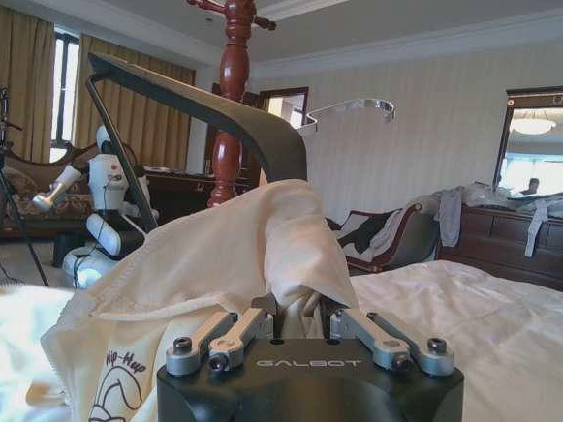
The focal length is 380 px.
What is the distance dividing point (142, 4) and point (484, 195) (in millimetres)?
3721

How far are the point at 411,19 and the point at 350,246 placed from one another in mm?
2152

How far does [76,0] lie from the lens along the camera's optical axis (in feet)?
12.522

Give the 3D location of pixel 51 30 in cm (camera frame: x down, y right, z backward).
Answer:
(-209.4, -265.7, -436.5)

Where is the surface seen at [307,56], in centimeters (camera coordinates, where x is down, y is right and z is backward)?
(-198.0, 33.5, -488.9)

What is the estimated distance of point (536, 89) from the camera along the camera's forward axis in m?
3.087

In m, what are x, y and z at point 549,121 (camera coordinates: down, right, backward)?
(-0.712, 2.132, -3.021)

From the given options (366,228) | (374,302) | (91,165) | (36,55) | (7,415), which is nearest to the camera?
(7,415)

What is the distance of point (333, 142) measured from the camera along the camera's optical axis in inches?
179.91

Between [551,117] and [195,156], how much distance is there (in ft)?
13.442

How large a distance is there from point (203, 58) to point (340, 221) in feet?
8.925

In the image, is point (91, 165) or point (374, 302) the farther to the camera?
point (91, 165)

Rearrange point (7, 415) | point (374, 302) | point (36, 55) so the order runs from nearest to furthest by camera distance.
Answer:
point (7, 415)
point (374, 302)
point (36, 55)

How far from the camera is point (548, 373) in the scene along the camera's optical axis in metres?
0.699

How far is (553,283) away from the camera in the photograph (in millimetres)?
2599

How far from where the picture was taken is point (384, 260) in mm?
3221

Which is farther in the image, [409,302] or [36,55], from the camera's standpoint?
[36,55]

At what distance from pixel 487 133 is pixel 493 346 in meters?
3.075

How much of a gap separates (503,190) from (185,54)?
3.851 m

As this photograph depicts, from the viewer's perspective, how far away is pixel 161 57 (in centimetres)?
495.8

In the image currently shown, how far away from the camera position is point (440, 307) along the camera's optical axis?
102.9 cm

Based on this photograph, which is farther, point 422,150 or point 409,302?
point 422,150

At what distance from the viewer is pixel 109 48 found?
4.652 m
